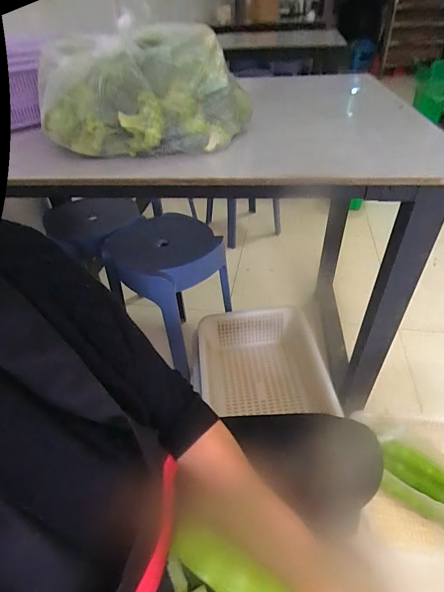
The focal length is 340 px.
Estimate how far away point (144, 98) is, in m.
0.433
